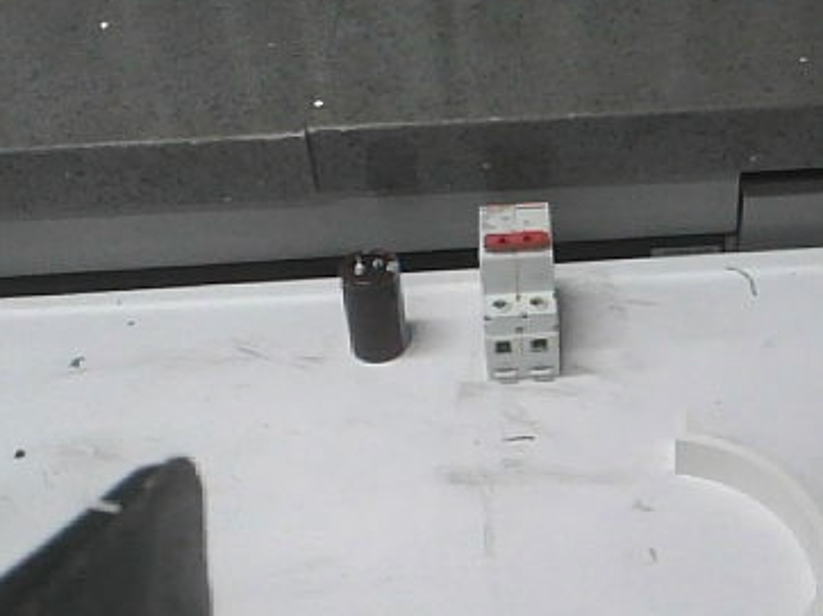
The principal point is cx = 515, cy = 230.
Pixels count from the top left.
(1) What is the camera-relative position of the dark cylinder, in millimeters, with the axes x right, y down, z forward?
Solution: (-70, 21, 538)
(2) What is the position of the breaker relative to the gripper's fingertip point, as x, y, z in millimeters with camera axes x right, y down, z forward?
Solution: (-3, -31, 408)
